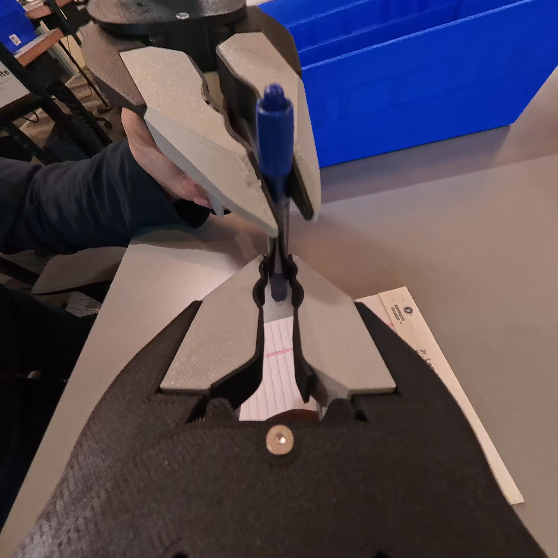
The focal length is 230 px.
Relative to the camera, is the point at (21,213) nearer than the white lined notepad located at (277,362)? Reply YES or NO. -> NO
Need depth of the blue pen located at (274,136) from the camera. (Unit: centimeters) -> 6.4
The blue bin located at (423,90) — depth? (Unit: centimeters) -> 20.8
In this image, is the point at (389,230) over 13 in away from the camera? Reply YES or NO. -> NO
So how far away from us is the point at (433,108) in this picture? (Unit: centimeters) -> 22.3
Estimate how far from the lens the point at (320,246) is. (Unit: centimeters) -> 22.4
